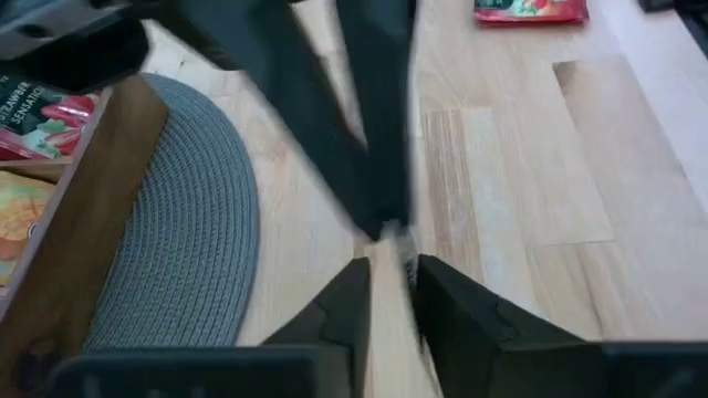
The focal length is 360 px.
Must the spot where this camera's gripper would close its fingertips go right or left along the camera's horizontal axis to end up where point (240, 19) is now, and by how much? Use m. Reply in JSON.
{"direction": "left", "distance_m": 0.032}

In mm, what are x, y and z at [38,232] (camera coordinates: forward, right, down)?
(189, -170, 16)

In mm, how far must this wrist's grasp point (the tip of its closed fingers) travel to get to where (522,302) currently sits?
107

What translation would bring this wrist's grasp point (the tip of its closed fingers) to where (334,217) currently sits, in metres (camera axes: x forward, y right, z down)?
(0.111, -0.024, -0.010)

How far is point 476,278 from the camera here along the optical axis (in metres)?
0.190

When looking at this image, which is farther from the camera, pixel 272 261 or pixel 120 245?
pixel 120 245

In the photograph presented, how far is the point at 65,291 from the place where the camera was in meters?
0.199

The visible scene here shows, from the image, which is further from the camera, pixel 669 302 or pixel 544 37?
pixel 544 37

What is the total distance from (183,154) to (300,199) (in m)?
0.104

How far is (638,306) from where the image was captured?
6.73 inches

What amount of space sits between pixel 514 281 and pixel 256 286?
0.470 feet

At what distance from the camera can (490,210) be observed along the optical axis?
0.206m

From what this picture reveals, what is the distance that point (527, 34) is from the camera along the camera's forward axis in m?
0.264

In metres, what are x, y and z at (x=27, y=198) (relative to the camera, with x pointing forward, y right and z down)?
(0.212, -0.198, -0.002)

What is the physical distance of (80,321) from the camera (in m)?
0.207

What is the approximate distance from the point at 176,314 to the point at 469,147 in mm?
205

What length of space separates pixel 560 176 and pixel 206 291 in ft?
0.718

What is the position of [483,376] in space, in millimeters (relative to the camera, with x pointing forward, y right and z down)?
(62, 22, 31)

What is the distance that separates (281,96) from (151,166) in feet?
0.778

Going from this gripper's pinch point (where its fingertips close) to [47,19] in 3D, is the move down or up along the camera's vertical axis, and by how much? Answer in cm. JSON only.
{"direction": "up", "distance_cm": 6.8}

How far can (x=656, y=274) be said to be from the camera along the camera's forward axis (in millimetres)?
176

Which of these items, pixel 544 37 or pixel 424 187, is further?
pixel 544 37

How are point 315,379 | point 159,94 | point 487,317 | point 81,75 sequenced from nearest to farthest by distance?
point 315,379
point 487,317
point 81,75
point 159,94

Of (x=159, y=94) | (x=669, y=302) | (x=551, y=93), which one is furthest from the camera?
(x=159, y=94)

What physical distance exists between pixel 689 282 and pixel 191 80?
14.13 inches

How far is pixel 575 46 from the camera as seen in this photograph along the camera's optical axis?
25.2 centimetres

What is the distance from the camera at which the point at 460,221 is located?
0.206 meters
